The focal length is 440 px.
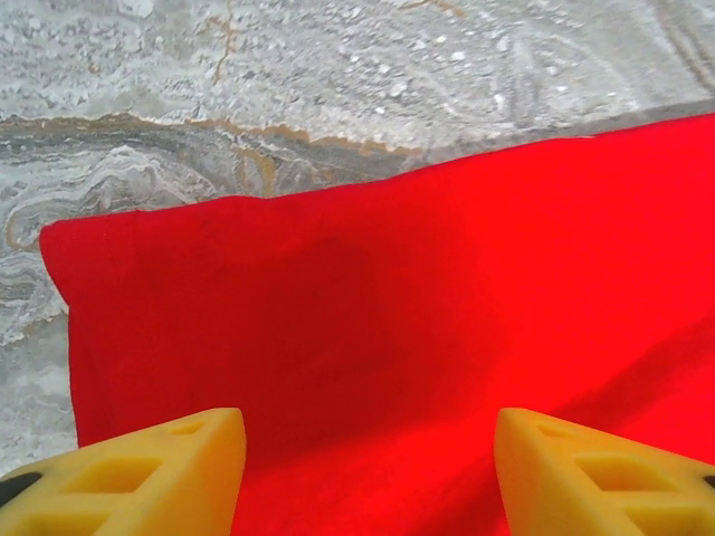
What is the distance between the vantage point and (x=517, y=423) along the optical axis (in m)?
0.081

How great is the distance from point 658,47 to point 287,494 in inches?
7.36

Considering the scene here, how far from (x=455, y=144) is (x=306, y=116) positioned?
0.047 metres

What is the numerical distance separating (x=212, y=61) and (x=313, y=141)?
3.8 centimetres

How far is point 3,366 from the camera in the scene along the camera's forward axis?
0.123m

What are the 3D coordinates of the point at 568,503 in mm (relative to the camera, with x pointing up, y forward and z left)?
(-33, 62, -29)

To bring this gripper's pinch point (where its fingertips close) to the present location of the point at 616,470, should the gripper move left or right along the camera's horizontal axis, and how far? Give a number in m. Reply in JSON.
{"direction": "right", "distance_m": 0.040}

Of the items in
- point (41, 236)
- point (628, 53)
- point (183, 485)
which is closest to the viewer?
point (183, 485)

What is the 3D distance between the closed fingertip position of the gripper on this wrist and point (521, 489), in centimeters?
3.1

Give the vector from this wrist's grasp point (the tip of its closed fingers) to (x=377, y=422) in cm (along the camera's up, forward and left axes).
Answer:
(-1.1, 3.8, -0.3)

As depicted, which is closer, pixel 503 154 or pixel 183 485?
pixel 183 485

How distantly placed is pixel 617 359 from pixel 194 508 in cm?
12.8

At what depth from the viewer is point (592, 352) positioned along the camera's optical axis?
137 mm

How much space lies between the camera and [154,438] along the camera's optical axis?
7.6cm

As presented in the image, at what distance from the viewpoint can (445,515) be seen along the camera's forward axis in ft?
0.432

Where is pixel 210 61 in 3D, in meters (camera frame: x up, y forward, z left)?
(0.062, 0.131, 0.046)

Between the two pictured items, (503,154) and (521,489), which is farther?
(503,154)

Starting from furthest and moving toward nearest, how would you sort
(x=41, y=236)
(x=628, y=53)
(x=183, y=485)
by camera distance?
(x=628, y=53), (x=41, y=236), (x=183, y=485)

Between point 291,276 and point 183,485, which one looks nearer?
point 183,485

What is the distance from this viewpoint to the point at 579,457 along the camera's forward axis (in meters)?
0.070

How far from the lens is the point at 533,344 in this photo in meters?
0.136

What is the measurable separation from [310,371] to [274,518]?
0.144 feet

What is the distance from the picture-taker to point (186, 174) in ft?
0.426

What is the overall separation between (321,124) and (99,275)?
0.252ft

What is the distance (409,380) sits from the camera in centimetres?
13.2

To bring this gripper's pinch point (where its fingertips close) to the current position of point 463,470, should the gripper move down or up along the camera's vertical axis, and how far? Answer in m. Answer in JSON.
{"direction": "down", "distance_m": 0.027}

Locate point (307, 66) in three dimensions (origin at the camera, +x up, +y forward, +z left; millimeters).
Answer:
(62, 134, 17)
